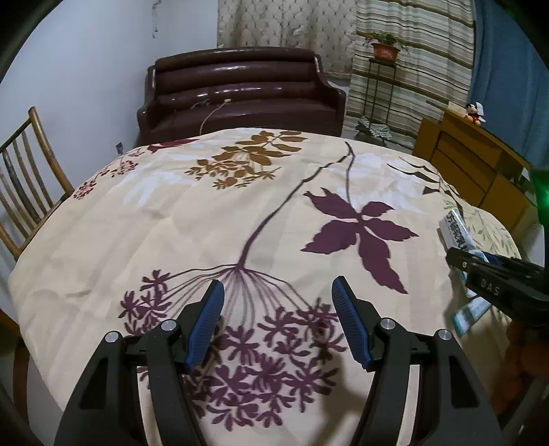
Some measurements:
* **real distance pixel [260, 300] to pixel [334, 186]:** 168 millimeters
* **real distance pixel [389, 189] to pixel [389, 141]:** 2363 millimeters
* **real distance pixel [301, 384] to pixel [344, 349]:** 37 millimeters
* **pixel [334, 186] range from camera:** 248 millimeters
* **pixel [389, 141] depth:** 2054 millimeters
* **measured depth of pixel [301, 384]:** 103 millimeters
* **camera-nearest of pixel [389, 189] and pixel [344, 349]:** pixel [344, 349]
